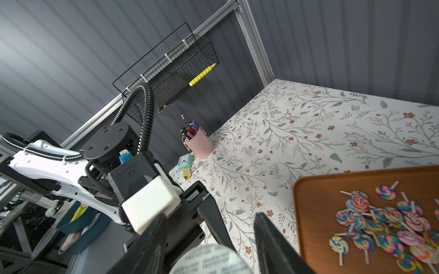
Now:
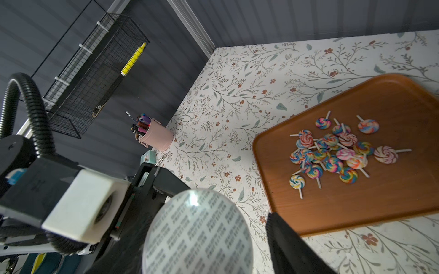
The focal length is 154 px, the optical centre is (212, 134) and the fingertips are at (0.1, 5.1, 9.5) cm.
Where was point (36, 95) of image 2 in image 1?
[152, 100]
